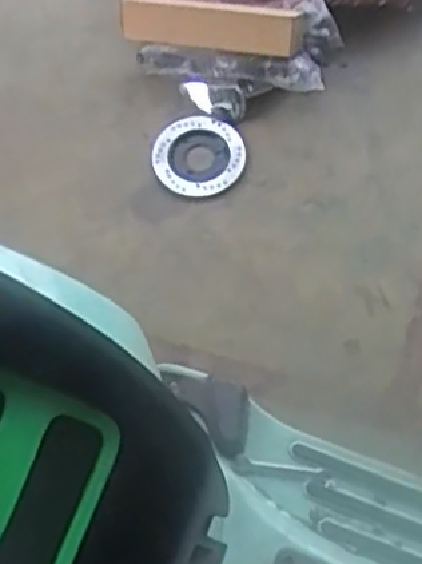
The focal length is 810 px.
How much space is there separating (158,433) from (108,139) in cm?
104.6

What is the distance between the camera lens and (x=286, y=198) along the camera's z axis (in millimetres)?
1492

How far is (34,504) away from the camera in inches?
21.32

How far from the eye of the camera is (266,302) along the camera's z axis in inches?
55.38

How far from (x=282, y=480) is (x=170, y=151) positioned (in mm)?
782

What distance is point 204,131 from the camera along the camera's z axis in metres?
1.558

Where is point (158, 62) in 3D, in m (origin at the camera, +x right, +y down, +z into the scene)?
(-0.098, -0.418, 1.594)

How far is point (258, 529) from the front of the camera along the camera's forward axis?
0.860 meters

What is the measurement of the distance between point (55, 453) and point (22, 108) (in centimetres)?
112.8

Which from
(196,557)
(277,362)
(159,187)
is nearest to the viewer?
(196,557)

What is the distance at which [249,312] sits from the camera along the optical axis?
1.406 meters

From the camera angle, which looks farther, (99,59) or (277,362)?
(99,59)

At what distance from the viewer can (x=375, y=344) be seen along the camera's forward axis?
136.3cm

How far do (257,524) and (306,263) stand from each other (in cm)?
65.3

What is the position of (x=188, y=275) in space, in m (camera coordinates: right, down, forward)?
(-0.038, -0.010, 1.451)

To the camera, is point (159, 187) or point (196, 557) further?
point (159, 187)

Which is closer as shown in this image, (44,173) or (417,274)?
(417,274)

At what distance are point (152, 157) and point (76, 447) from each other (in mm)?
1046

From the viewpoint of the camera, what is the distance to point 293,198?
148.9cm

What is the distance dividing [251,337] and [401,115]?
51.9cm

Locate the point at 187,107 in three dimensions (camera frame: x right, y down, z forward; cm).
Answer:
(-4.2, -33.0, 157.3)

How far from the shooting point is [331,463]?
0.965 m

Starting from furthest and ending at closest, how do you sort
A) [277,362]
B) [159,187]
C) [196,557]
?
[159,187], [277,362], [196,557]
